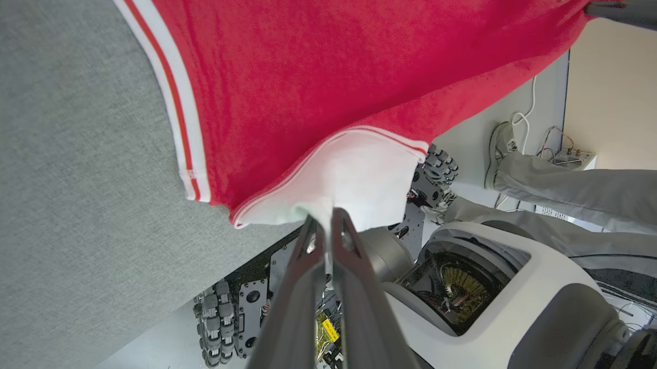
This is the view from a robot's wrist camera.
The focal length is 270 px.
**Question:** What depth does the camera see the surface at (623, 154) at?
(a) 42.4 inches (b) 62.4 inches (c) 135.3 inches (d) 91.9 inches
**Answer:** a

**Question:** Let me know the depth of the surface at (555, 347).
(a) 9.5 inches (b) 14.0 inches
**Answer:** a

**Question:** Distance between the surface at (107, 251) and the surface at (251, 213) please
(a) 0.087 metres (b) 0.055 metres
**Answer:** a

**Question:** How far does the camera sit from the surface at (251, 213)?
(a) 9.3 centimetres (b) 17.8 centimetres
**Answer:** b

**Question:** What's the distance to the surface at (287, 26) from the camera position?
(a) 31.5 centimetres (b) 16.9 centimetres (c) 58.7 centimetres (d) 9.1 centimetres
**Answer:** b

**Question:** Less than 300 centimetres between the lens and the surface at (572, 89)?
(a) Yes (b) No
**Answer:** a

